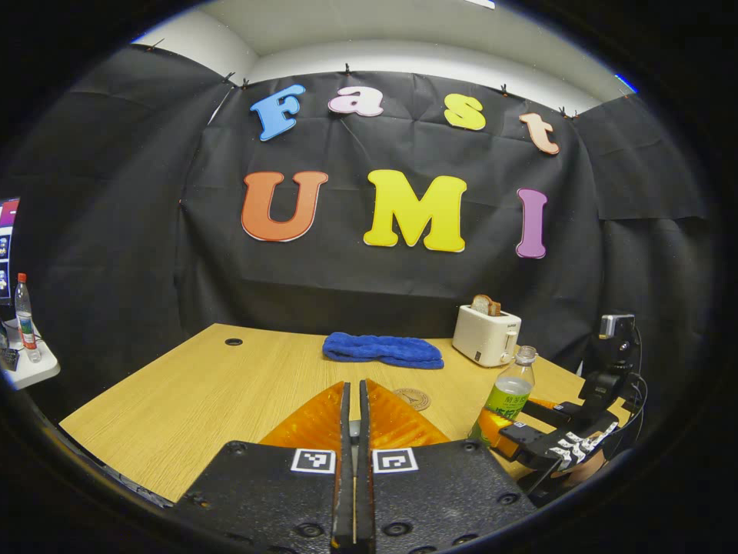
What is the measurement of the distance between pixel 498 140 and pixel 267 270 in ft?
3.52

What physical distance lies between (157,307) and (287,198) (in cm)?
65.7

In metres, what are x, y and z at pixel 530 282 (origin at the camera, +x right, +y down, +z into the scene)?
(0.605, 0.020, 0.777)

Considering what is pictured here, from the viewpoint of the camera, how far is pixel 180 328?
0.72 metres

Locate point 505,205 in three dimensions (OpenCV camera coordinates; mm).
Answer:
(500, -297, 761)

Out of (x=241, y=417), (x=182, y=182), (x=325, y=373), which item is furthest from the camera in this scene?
(x=182, y=182)

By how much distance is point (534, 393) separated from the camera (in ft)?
1.39

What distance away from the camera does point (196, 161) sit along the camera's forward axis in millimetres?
722

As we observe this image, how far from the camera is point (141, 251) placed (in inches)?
22.20

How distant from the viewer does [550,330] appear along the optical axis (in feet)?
2.57

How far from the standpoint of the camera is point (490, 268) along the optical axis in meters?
0.77

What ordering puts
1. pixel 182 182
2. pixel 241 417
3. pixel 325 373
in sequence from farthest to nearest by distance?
pixel 182 182 > pixel 325 373 > pixel 241 417

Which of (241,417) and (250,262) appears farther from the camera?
(250,262)

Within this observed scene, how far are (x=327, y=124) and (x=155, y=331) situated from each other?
111.6 cm

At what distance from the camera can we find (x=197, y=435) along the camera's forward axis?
22.3cm

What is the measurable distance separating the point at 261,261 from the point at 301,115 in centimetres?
72.3

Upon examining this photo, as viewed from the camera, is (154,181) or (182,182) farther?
(182,182)

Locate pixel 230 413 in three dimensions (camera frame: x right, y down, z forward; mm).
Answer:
(-232, 265, 308)

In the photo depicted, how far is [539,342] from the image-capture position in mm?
790

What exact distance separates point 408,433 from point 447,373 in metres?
0.54

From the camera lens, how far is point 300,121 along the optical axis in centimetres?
79.6

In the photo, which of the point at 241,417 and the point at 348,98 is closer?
the point at 241,417

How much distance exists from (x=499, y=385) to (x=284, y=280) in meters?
0.69
